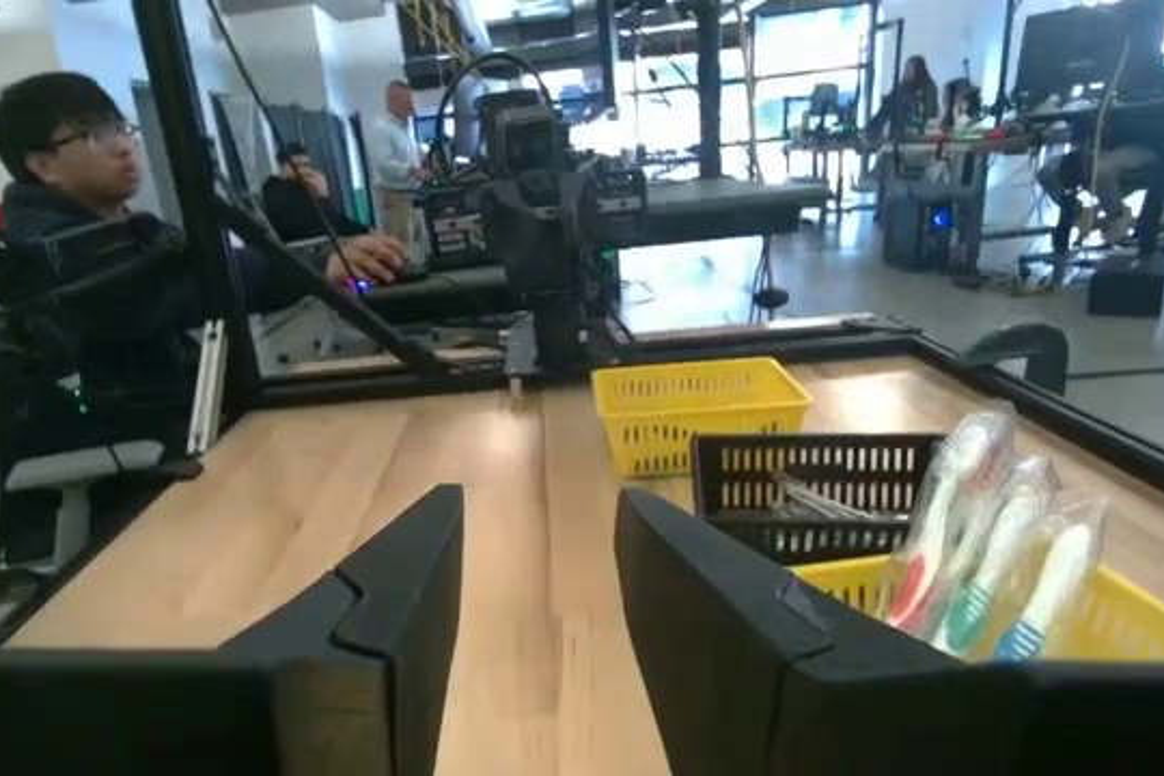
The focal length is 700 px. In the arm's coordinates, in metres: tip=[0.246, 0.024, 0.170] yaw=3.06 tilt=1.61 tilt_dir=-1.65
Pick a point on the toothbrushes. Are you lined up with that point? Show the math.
Toothbrushes: at (996, 548)
Where the gripper would land if lowered straight down: below the image
Gap right in the image ~ 0.196 m
Gap up in the image ~ 0.167 m
Image right, in the arm's axes = (cos(yaw), sin(yaw)) = (cos(3.06), sin(3.06)) = (-0.997, 0.082)
Image up, in the arm's axes = (-sin(yaw), cos(yaw)) = (-0.082, -0.997)
Move = gap right * image right + gap up * image up = 0.196 * (-0.997, 0.082) + 0.167 * (-0.082, -0.997) = (-0.209, -0.150) m
Goal = tip + move = (0.246, 0.024) + (-0.209, -0.150) = (0.037, -0.126) m
Distance to move = sqrt((-0.209)**2 + (-0.150)**2) = 0.257 m
Lined up (within 0.02 m)? 0.257 >= 0.02, so no
